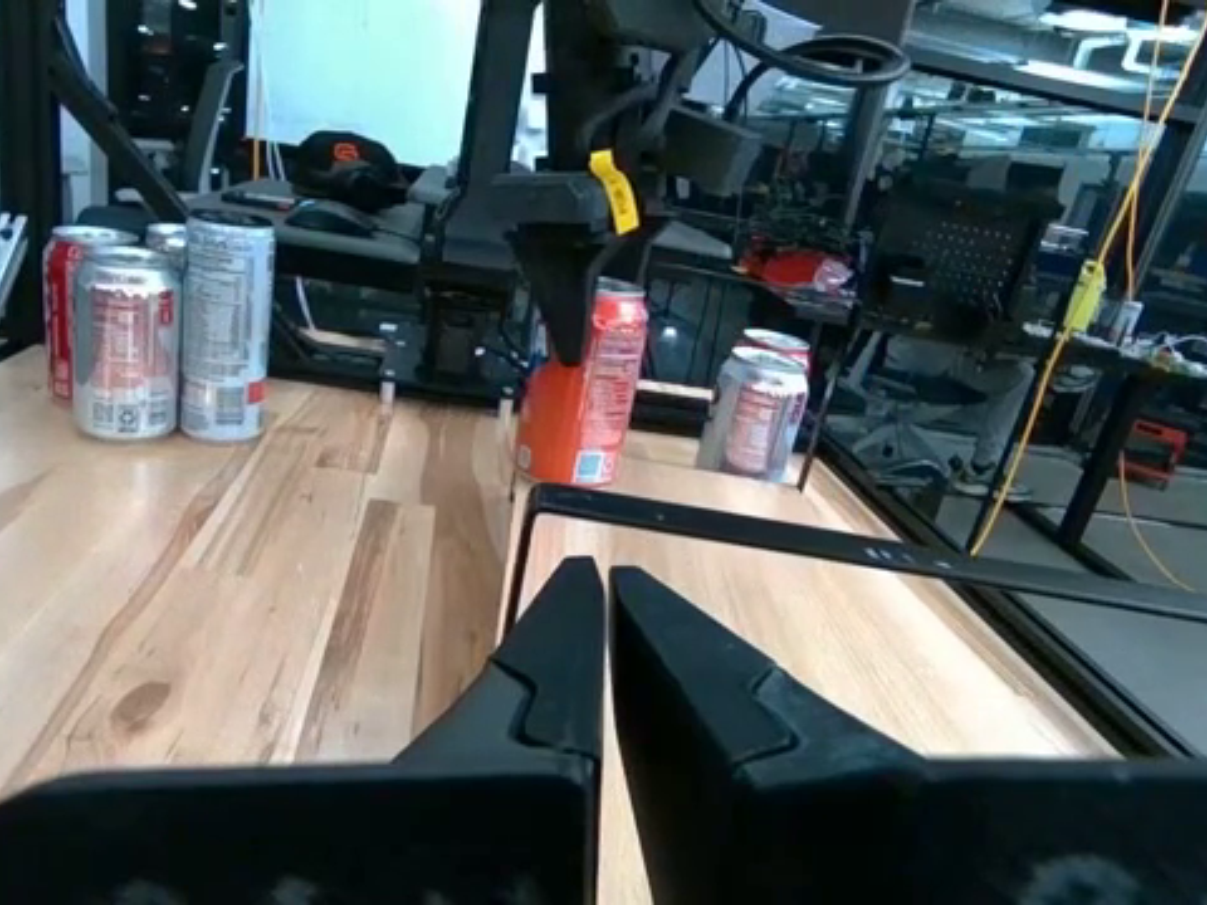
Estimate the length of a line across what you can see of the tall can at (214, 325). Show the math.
Actual size ≈ 5.5 cm
Endpoints: (183, 325), (269, 327)
Size in the image = √((269 - 183)² + (327 - 325)²) = 86 px
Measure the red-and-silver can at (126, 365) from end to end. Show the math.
Actual size ≈ 12.6 cm
Endpoints: (126, 247), (126, 438)
Size in the image = 438 - 247 = 191 px
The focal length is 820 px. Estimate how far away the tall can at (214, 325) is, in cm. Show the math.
Distance from the camera = focal length · actual size / size in the image = 820 · 5.5 / 86 = 52.4 cm
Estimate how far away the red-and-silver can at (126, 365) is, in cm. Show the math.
Distance from the camera = focal length · actual size / size in the image = 820 · 12.6 / 191 = 54.1 cm
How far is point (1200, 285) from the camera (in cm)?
399.3
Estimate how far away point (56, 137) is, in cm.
65.7
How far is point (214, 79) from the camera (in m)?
2.821
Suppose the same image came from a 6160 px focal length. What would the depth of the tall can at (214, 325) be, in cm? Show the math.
Distance from the camera = focal length · actual size / size in the image = 6160 · 5.5 / 86 = 394.0 cm
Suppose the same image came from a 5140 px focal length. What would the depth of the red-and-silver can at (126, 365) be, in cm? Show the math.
Distance from the camera = focal length · actual size / size in the image = 5140 · 12.6 / 191 = 339.1 cm
